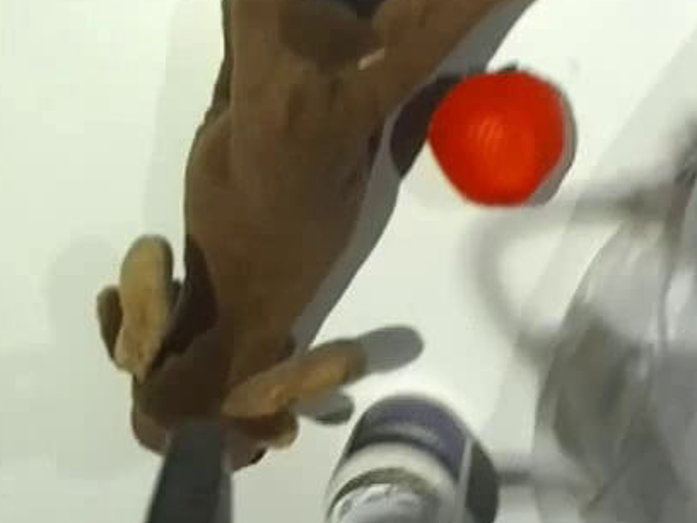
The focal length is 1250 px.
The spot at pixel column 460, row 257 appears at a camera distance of 0.457 m.
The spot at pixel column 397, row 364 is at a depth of 0.472 m.
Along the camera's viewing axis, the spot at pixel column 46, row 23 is 0.462 m out.
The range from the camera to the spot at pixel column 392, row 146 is 0.447 m.
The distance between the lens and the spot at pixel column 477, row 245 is 0.455 m.
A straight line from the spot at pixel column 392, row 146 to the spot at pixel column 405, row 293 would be 0.055 m long.
